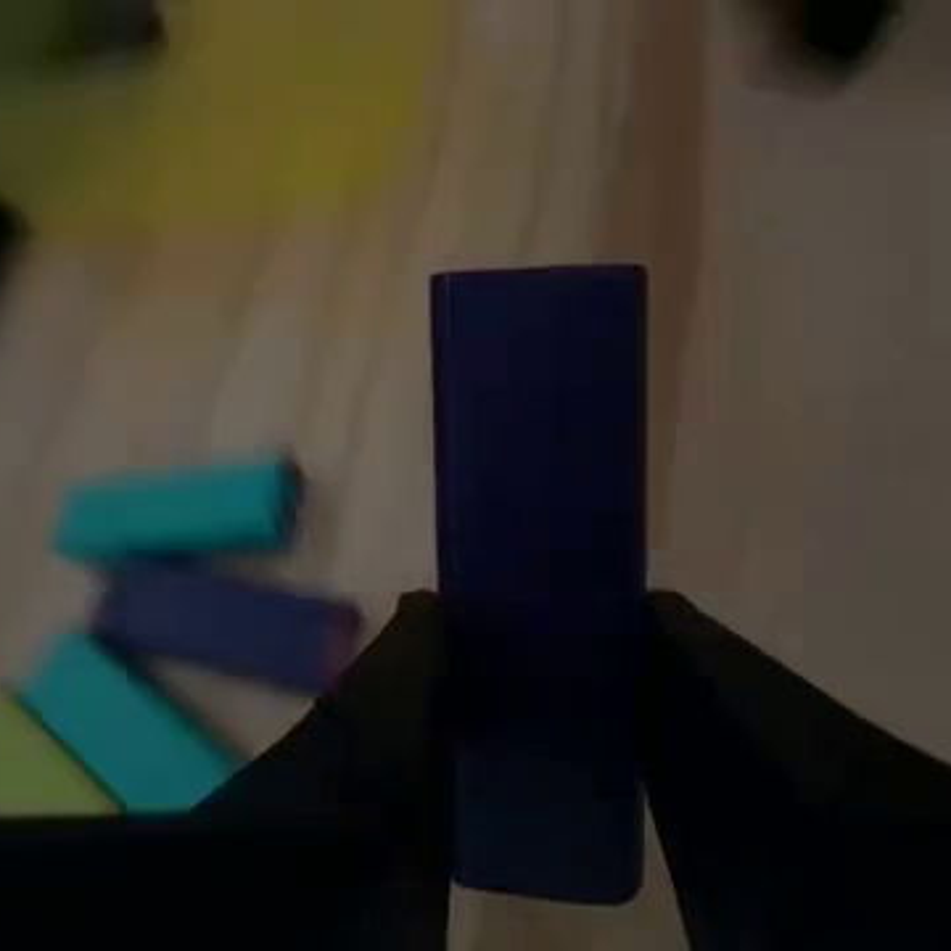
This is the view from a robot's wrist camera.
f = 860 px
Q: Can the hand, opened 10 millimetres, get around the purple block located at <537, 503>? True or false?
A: false
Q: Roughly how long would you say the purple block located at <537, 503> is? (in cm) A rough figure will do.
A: 7 centimetres
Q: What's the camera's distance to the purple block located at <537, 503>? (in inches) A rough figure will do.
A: 4 inches
